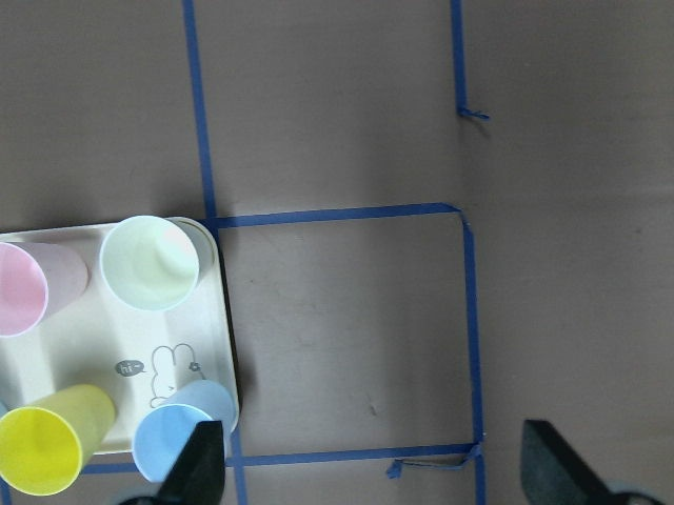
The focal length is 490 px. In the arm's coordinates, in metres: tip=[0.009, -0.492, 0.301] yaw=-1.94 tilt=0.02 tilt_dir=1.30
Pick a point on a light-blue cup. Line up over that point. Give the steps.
Light-blue cup: pixel (164, 430)
Where the gripper would land: (358, 279)
Offset right in the image ≈ -0.176 m
Offset up in the image ≈ -0.130 m
Image right, in the arm's axes = (cos(yaw), sin(yaw)) = (cos(-1.94), sin(-1.94)) = (-0.361, -0.933)
Image up, in the arm's axes = (-sin(yaw), cos(yaw)) = (0.933, -0.361)
Move = offset right · image right + offset up · image up = -0.176 · (-0.361, -0.933) + (-0.130) · (0.933, -0.361) = (-0.058, 0.211) m
Target = tip + move = (0.009, -0.492) + (-0.058, 0.211) = (-0.049, -0.281) m
Distance to move = √((-0.058)² + 0.211²) = 0.219 m
Lined up before moving (within 0.02 m)? 0.219 ≥ 0.02, so no
